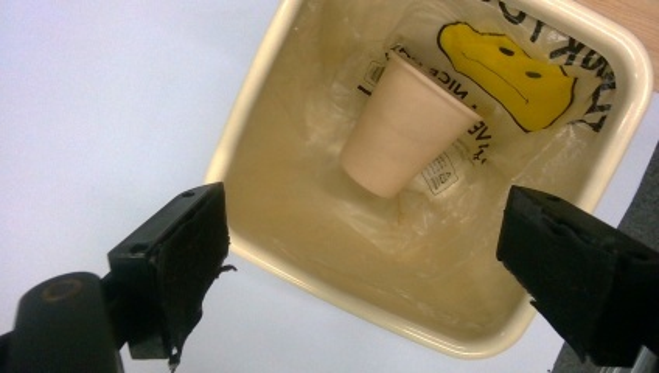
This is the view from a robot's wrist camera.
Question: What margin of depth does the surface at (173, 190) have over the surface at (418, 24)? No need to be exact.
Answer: 10 centimetres.

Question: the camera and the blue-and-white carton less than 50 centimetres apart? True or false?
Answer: Blue-and-white carton not found.

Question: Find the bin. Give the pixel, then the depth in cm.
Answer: (249, 140), 16 centimetres

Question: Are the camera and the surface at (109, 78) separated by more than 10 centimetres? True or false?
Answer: True.

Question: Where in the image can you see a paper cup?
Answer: (404, 129)

